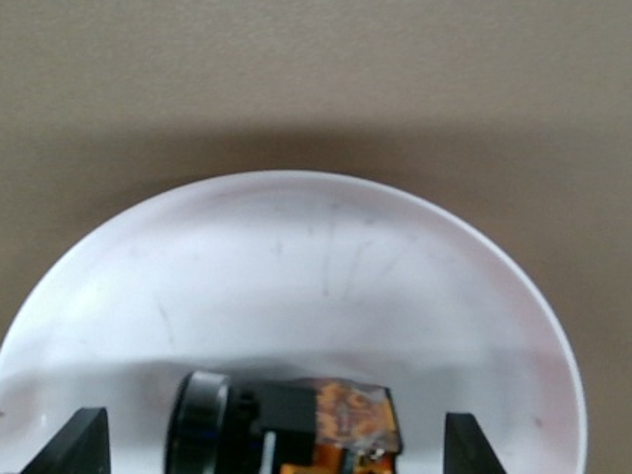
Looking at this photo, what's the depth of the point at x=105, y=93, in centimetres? 16.9 centimetres
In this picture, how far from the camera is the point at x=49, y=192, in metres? 0.176 metres
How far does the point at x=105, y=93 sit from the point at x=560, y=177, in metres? 0.142 metres
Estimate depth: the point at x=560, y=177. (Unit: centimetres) 17.8 centimetres
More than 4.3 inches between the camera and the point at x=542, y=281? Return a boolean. true
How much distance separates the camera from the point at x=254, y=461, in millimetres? 164 millimetres
